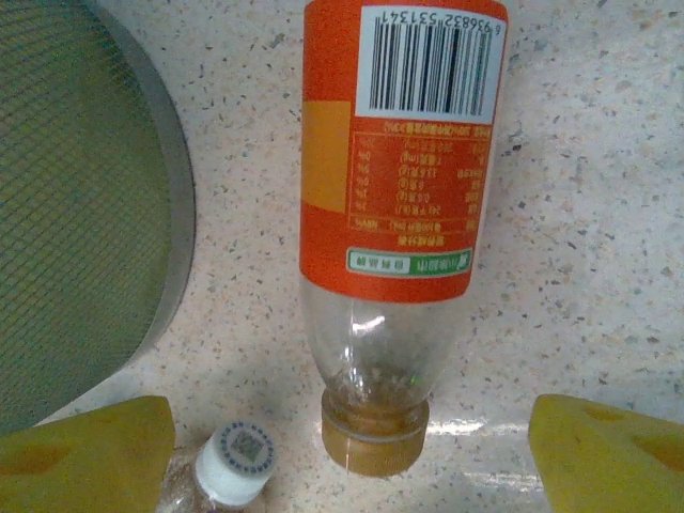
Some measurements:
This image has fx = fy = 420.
In image terms, the vertical direction the barcoded orange bottle at pixel x=390, y=203 must move to reach the white-capped bottle at pixel x=241, y=460 is down.
the depth move for the white-capped bottle at pixel x=241, y=460 to reach the barcoded orange bottle at pixel x=390, y=203, relative to the camera, is closer
Horizontal move in the image needed to bring the white-capped bottle at pixel x=241, y=460 to the barcoded orange bottle at pixel x=390, y=203: right.
